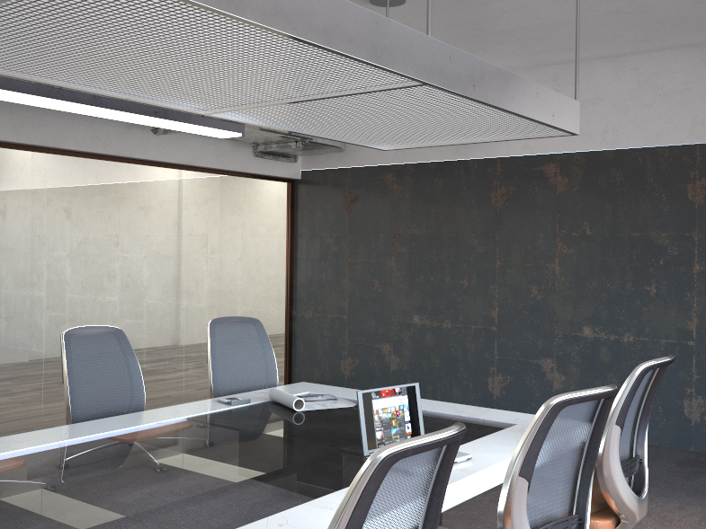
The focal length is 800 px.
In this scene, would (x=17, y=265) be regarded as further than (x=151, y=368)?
No

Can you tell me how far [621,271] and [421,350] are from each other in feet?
7.25

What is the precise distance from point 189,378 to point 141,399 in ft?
11.9

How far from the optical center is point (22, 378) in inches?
259

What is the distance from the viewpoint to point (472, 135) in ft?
15.8

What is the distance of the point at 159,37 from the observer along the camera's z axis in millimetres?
2714

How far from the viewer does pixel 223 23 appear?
8.35 feet

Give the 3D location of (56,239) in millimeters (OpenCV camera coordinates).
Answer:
(-2535, -215, 6789)

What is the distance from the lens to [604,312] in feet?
23.2

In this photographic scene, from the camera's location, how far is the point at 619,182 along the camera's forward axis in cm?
698

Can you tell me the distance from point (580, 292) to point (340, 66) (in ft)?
15.5

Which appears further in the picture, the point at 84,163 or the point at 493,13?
the point at 84,163

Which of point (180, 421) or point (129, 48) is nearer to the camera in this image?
point (129, 48)

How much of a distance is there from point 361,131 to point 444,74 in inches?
54.7

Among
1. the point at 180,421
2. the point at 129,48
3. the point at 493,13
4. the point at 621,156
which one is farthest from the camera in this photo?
the point at 621,156

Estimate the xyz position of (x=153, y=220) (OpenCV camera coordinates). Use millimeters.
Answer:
(-1912, -422, 7619)

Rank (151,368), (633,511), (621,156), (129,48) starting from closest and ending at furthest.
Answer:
1. (129,48)
2. (633,511)
3. (621,156)
4. (151,368)

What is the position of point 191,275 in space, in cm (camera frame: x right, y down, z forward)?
(-163, 11, 802)

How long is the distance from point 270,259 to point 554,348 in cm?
332

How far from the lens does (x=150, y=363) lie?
763cm

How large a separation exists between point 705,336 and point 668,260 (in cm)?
69

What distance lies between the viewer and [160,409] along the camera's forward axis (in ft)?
13.7

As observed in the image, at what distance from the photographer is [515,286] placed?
7569 millimetres
